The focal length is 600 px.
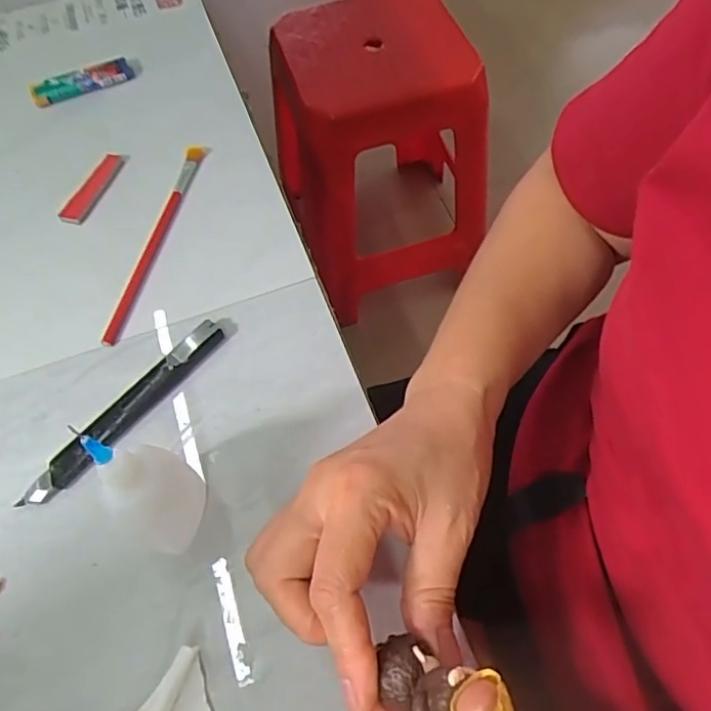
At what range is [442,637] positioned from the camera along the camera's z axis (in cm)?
22.3

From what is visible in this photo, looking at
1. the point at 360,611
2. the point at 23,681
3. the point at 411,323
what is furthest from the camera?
the point at 411,323

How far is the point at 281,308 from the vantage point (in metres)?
0.371

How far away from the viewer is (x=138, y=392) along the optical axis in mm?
339

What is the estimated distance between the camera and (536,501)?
33.8cm

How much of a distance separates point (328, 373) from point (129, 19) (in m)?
0.406

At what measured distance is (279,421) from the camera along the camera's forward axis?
334mm

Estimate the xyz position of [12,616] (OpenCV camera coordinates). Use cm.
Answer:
(-16.7, 12.7, 29.2)

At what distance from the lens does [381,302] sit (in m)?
1.236

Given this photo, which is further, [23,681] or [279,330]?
[279,330]

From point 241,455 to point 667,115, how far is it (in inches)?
10.18

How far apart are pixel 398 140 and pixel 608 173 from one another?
0.760 metres

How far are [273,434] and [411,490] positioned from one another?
0.119 metres

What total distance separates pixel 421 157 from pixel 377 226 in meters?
0.242

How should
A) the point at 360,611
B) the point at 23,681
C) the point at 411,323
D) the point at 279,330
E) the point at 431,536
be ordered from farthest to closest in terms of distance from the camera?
1. the point at 411,323
2. the point at 279,330
3. the point at 23,681
4. the point at 431,536
5. the point at 360,611

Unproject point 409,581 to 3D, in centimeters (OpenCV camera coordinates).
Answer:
(2.1, 8.9, 23.5)

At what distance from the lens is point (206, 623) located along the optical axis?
286 millimetres

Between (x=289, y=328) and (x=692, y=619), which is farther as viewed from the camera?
(x=289, y=328)

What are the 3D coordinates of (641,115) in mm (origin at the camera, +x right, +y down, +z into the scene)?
(126, -106, 265)

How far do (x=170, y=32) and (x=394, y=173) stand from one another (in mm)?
955

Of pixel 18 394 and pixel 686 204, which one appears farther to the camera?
pixel 18 394

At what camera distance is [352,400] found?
1.111 feet

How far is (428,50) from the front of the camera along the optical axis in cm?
102.8
